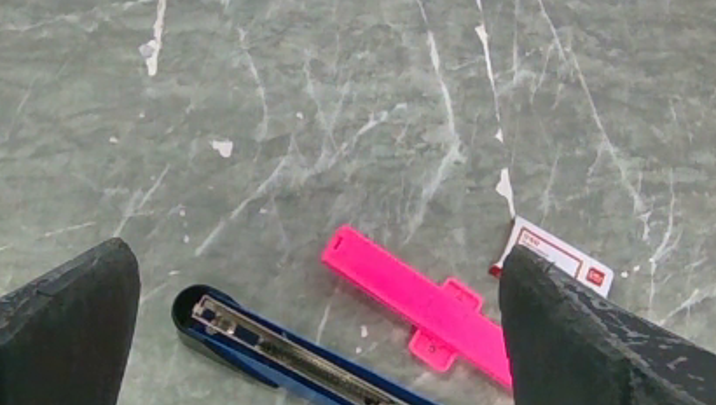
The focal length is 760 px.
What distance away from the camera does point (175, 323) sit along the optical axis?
0.375 m

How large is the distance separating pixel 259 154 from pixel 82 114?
0.106 meters

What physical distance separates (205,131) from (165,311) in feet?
0.368

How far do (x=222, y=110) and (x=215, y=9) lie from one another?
7.8 centimetres

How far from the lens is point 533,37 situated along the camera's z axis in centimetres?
54.1

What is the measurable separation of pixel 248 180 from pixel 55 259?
0.377 ft

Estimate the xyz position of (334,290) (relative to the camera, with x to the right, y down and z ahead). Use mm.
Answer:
(-13, 49, 427)

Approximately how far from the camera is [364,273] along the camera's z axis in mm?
413

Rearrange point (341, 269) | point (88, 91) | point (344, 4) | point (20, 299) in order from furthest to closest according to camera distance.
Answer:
point (344, 4) > point (88, 91) > point (341, 269) > point (20, 299)

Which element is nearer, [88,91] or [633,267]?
[88,91]

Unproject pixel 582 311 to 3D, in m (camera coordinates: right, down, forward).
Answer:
(0.031, 0.015, 0.106)

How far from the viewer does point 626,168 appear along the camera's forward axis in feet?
1.674

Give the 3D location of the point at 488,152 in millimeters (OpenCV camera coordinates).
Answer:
(84, -33, 490)

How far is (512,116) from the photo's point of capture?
507mm

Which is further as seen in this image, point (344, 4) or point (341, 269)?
point (344, 4)

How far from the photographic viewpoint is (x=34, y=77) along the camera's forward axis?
0.439m

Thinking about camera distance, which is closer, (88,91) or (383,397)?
(383,397)

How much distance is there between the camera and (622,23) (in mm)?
569

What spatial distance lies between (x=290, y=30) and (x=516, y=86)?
159mm

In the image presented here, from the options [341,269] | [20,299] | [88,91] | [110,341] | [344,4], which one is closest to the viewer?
[20,299]

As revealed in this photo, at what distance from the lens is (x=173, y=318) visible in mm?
376

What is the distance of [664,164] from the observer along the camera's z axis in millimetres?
520

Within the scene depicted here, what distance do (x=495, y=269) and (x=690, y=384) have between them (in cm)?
37.3
